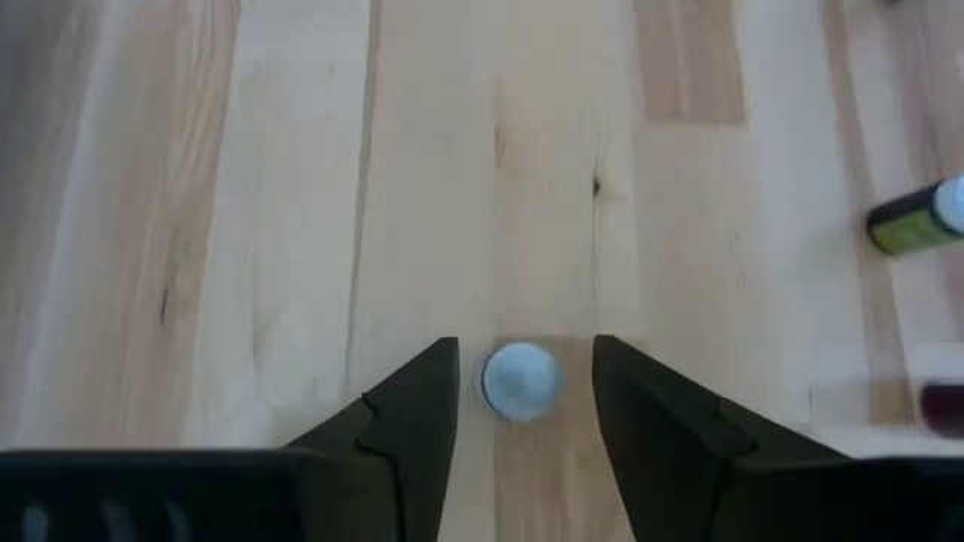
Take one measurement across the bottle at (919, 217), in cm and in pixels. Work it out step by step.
Physical span ~ 1.7 cm
Endpoints: (911, 193), (929, 246)
Span in the image = sqrt((929 - 911)**2 + (246 - 193)**2) = 56 px
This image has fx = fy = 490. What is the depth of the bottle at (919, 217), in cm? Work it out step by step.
Depth = focal length * physical span / span in the image = 490 * 1.7 / 56 = 14.9 cm
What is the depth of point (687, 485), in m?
0.065
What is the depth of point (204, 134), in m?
0.155
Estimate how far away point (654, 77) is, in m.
0.173
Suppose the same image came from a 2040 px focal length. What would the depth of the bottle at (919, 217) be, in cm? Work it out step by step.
Depth = focal length * physical span / span in the image = 2040 * 1.7 / 56 = 61.9 cm
